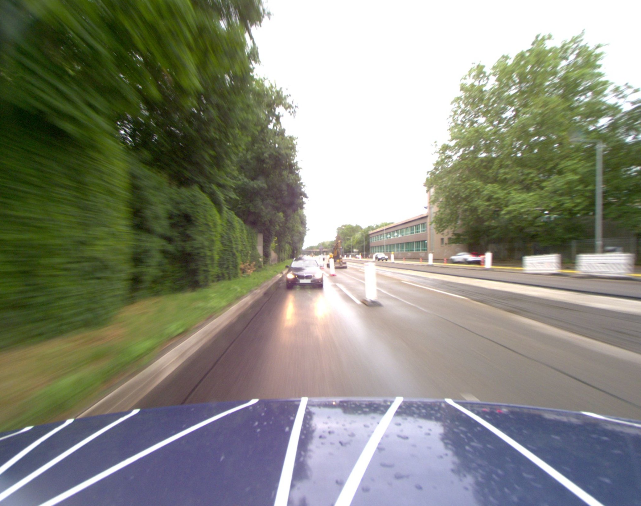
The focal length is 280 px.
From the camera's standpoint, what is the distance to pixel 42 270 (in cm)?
409

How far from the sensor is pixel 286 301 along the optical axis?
10207mm

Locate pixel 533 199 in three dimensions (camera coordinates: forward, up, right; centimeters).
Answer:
(2837, 511, 2031)

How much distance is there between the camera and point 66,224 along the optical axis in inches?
178

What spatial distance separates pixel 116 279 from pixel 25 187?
8.57 feet

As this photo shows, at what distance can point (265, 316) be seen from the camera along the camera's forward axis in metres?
7.79

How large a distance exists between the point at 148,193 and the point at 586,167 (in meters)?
38.4

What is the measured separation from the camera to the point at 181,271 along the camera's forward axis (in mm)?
11596

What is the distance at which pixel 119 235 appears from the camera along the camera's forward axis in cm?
604

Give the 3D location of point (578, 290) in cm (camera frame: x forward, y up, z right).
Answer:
(1063, -135, 920)

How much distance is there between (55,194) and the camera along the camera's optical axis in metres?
4.31

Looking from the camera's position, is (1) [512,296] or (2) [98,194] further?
(1) [512,296]

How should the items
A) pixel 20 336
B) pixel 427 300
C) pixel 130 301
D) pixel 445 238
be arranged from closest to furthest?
pixel 20 336 → pixel 130 301 → pixel 427 300 → pixel 445 238

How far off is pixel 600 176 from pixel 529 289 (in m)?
26.9

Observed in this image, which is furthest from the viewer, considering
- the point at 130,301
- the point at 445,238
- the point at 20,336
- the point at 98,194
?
the point at 445,238

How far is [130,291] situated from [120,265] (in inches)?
88.7

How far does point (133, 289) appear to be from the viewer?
7.86m

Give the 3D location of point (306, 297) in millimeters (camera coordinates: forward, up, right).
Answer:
(10937, -1768, -615)

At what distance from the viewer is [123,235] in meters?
6.24

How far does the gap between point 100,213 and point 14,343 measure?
2.50 meters

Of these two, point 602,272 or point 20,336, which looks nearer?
point 20,336

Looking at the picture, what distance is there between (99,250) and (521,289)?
46.1 ft

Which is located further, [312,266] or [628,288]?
[312,266]
